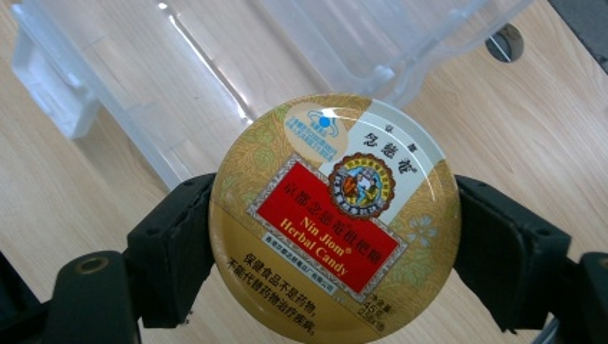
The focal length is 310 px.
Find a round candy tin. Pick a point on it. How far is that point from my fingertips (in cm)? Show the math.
Where the fingertips would meet: pixel (328, 189), depth: about 11.2 cm
Round candy tin: pixel (334, 222), depth: about 7.8 cm
Forward = object depth - fingertip depth = 7.8 - 11.2 = -3.4 cm
Right of the fingertips: about -0.1 cm
Down from the fingertips: about 0.6 cm
Straight-line distance = sqrt(forward^2 + right^2 + down^2) = sqrt((-3.4)^2 + (-0.1)^2 + 0.6^2) = 3.5 cm
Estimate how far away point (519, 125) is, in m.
0.34
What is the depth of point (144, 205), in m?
0.27
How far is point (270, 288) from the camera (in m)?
0.08
